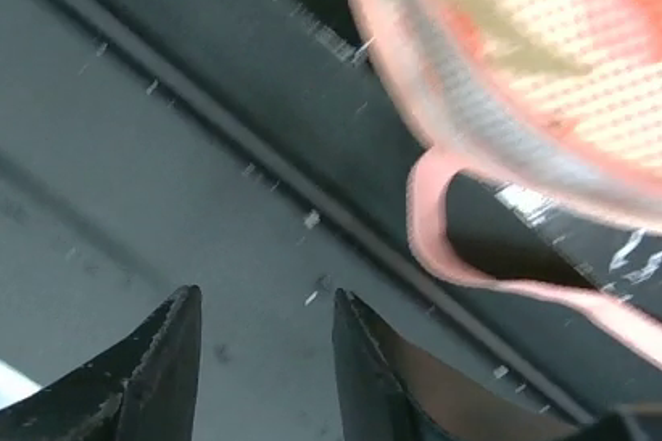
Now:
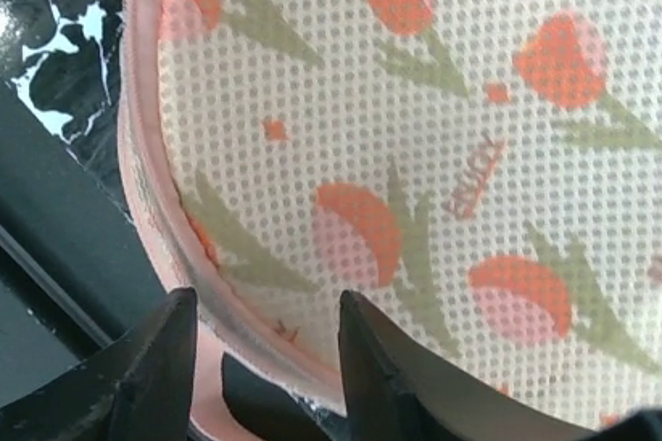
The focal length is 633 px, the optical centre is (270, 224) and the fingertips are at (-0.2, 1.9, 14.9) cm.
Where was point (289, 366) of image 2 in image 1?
[561, 162]
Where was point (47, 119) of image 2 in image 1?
out of view
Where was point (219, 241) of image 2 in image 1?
[486, 29]
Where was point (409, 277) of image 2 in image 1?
out of view
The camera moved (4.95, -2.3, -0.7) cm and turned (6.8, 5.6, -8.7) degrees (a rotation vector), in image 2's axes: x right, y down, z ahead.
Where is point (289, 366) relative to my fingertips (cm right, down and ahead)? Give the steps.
Same point in image 1: (561, 162)
Lens distortion: small
Without the rotation = (561, 162) rotated by (-6.8, -5.6, 8.7) degrees = (489, 276)
Shift in x = 489 - 289 = 200 px
Pixels from centre = 489 - 270 = 219 px
Depth = (focal length * move right - pixels from centre * move ahead) / shift = (633 * 4.95 - 219 * (-0.7)) / 200 = (3133.35 - (-153.3)) / 200 = 3286.65 / 200 = 16.4 cm
Right of the camera = (x - centre x) * depth / focal length = (289 - 270) * 16.4 / 633 = 0.5 cm
Down from the camera = (y - centre y) * depth / focal length = (366 - 224) * 16.4 / 633 = 3.7 cm
From the fingertips = (right, down, depth) - fingertips = (0.5, 3.7, 16.4) - (-0.2, 1.9, 14.9) = (0.7, 1.8, 1.5) cm
Between the fingers? no
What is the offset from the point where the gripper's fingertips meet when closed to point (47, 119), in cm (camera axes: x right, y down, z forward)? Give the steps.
Same point in image 1: out of view, so can't triangulate
Depth by eye ≈ 17.7 cm
Right of the camera = (x - centre x) * depth / focal length = (47 - 270) * 17.7 / 633 = -6.2 cm
Down from the camera = (y - centre y) * depth / focal length = (119 - 224) * 17.7 / 633 = -2.9 cm
From the fingertips = (right, down, depth) - fingertips = (-6.2, -2.9, 17.7) - (-0.2, 1.9, 14.9) = (-6.0, -4.8, 2.8) cm
Between the fingers? no
